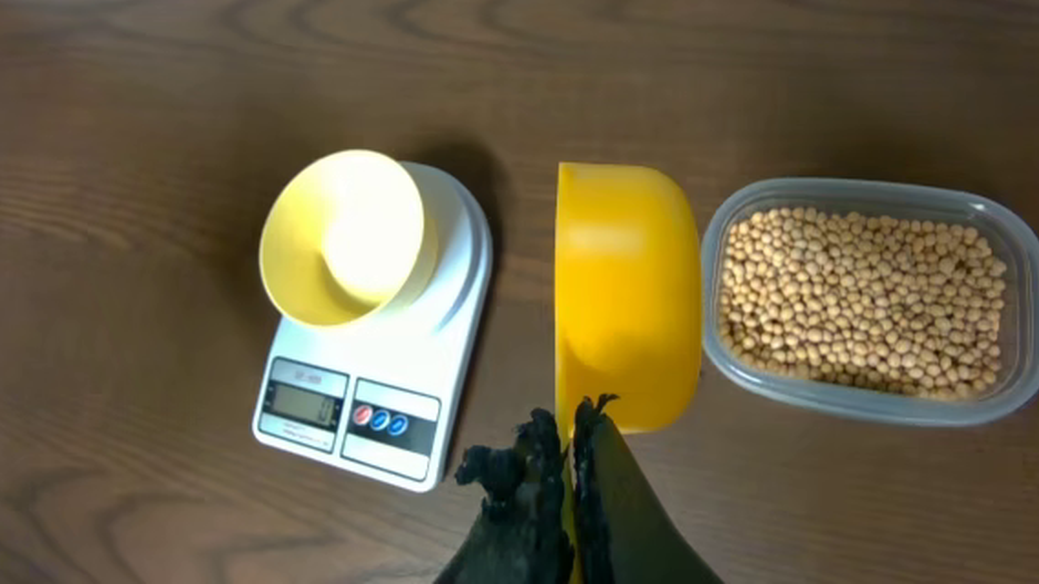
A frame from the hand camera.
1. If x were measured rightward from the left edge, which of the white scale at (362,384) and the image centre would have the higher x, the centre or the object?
The centre.
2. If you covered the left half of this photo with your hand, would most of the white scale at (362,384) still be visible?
No.
